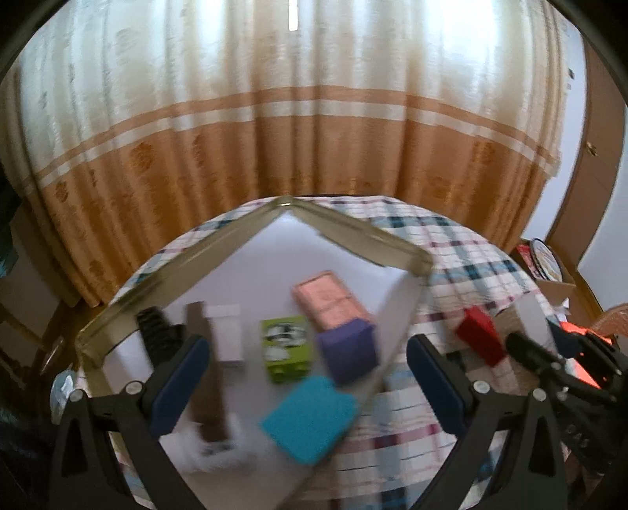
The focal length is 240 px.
For this photo, is the point at column 285, row 303 or the point at column 363, row 72 closer to the camera? Answer in a sentence. The point at column 285, row 303 and the point at column 363, row 72 differ in depth, and the closer of them is the point at column 285, row 303.
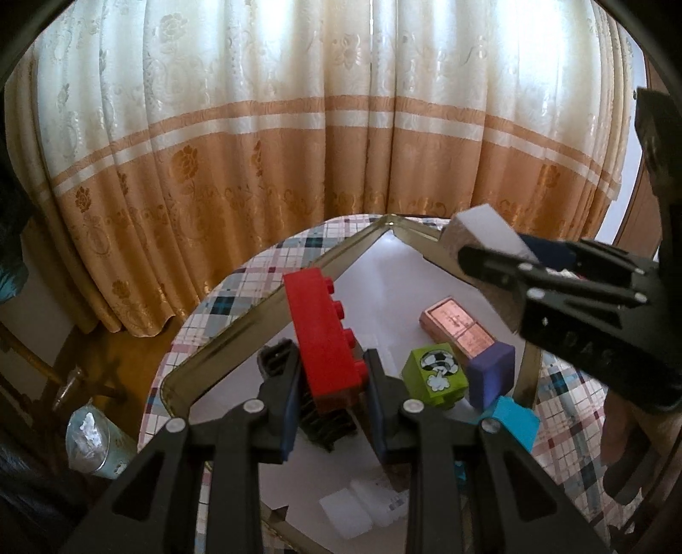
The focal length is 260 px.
For this photo, is the point at column 457, row 333 or the point at column 366, row 509 closer to the camera? Answer in a sentence. The point at column 457, row 333 and the point at column 366, row 509 differ in depth, and the closer of them is the point at column 366, row 509.
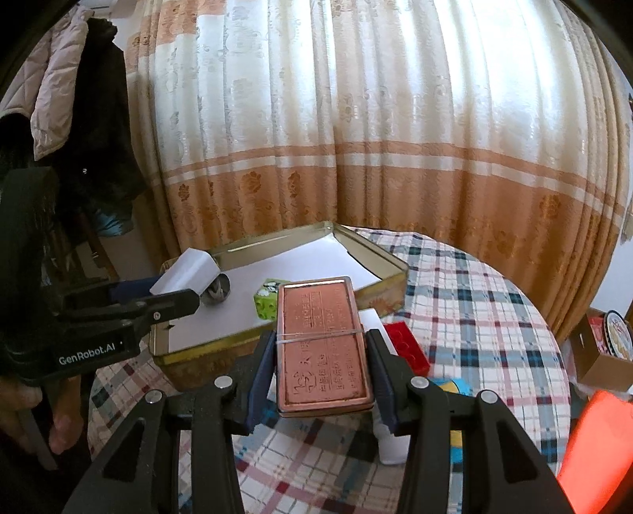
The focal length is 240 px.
For this photo, is the point at column 139, row 111 or the point at column 152, row 273 closer to the camera? Answer in a sentence. The point at column 139, row 111 and the point at column 152, row 273 differ in depth, and the closer of them is the point at column 139, row 111.
